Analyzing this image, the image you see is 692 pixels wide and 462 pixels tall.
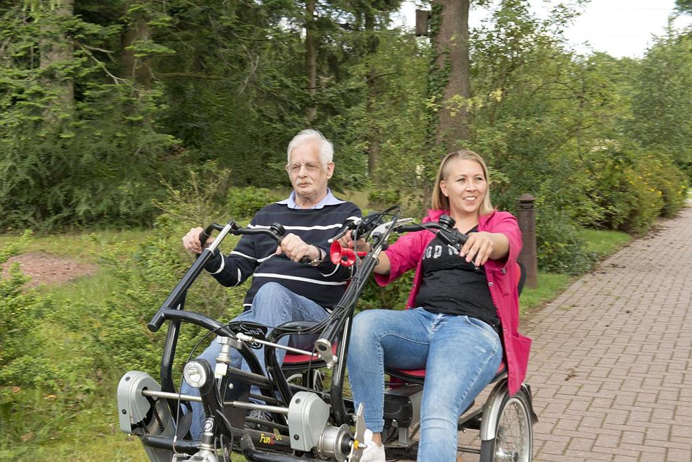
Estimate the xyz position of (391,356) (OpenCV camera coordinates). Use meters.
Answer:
(0.20, 0.56, 3.56)

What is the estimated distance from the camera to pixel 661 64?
21.5m

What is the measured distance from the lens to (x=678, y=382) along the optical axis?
5.96 meters

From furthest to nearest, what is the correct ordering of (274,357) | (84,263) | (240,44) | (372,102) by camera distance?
1. (240,44)
2. (372,102)
3. (84,263)
4. (274,357)

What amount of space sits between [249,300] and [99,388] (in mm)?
1528

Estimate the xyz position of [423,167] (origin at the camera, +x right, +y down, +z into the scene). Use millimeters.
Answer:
(977, -797, 10047)

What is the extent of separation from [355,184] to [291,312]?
13.0 meters

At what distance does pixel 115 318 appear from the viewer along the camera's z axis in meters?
5.02

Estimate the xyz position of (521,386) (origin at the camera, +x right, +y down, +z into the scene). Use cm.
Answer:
(85, 75, 385)

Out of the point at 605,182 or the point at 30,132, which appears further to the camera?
the point at 605,182

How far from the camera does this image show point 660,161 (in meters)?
20.3

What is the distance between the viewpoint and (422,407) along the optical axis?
3.30m

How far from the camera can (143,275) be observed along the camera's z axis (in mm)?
5219

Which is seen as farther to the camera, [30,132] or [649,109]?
[649,109]

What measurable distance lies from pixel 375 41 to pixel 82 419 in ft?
55.5

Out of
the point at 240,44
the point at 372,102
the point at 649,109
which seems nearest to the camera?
the point at 372,102

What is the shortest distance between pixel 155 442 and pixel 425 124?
8.08 m

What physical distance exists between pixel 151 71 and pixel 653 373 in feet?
32.8

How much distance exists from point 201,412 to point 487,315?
1351 millimetres

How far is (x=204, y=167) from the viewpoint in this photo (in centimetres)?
1473

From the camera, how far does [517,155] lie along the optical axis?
10.1 m

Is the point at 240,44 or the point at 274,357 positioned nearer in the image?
the point at 274,357

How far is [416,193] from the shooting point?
10.3 meters
